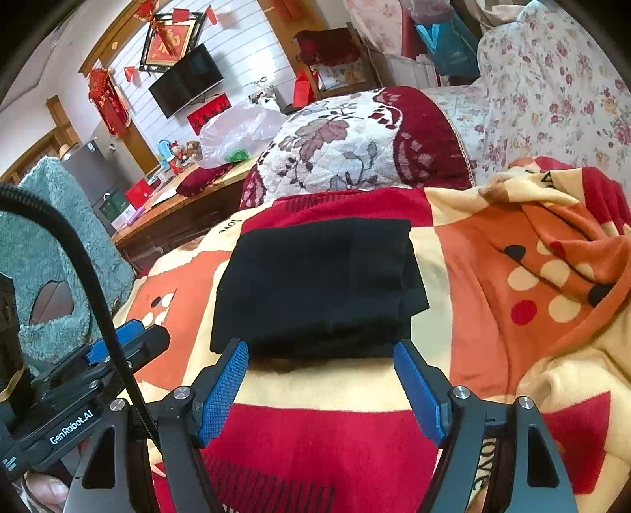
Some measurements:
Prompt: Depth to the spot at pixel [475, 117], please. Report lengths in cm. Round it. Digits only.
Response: 35

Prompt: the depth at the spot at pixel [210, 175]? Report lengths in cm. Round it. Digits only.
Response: 78

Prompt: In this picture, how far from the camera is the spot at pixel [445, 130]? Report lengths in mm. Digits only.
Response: 357

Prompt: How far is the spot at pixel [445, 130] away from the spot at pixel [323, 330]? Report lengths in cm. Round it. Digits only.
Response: 44

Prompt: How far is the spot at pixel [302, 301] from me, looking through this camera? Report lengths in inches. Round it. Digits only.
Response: 9

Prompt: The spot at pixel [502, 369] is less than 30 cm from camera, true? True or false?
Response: true

